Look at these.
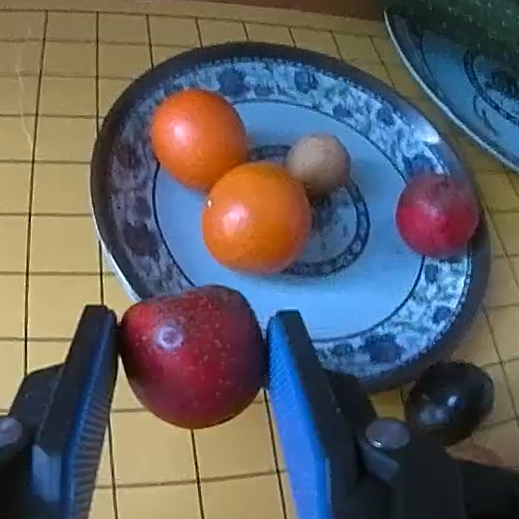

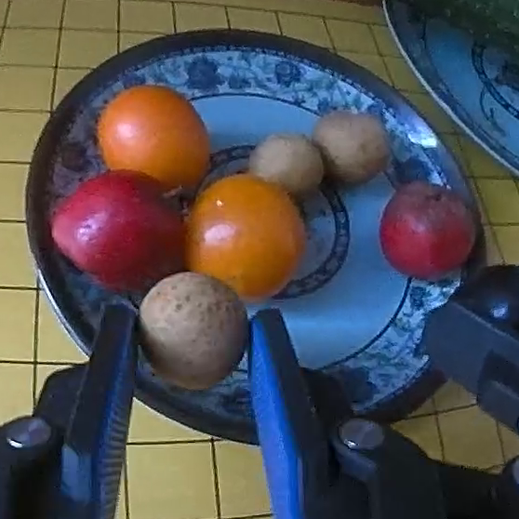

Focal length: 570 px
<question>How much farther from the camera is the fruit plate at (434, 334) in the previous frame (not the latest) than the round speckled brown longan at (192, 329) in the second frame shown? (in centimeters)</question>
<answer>6.1 cm</answer>
